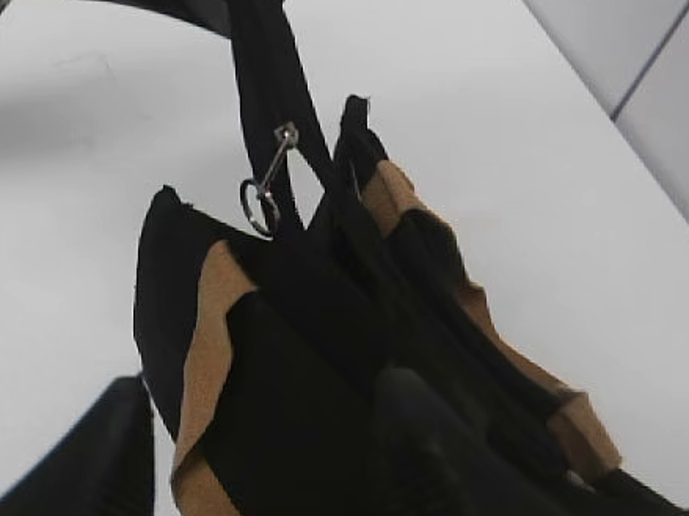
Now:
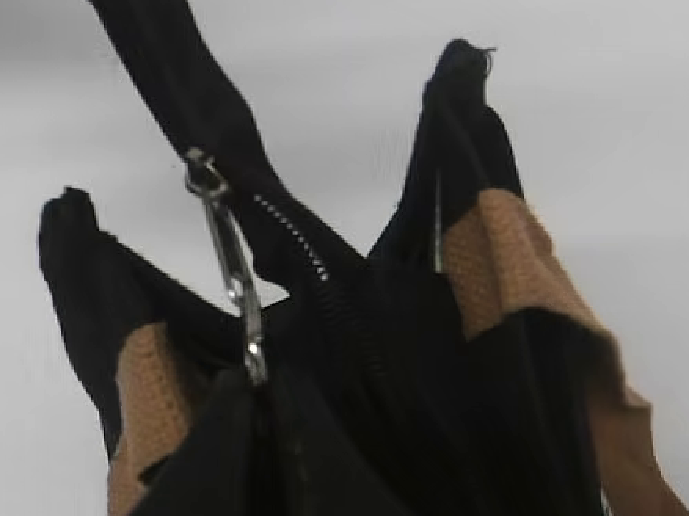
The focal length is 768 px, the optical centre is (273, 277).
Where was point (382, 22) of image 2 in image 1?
hidden
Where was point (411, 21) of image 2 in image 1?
hidden
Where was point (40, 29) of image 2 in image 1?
[37, 134]
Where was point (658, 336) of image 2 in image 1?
[492, 273]
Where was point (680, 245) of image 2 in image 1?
[495, 217]
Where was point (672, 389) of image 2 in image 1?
[506, 303]
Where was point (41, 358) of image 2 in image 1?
[89, 356]
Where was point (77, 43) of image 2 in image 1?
[68, 141]
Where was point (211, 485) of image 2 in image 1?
on the gripper
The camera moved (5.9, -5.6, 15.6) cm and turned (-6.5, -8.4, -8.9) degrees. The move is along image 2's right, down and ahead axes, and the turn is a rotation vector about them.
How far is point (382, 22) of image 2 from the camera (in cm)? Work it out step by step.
In image 1: hidden, so can't triangulate
Estimated depth ≈ 40.4 cm
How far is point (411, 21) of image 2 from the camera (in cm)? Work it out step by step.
In image 1: hidden, so can't triangulate
Estimated depth ≈ 40.2 cm
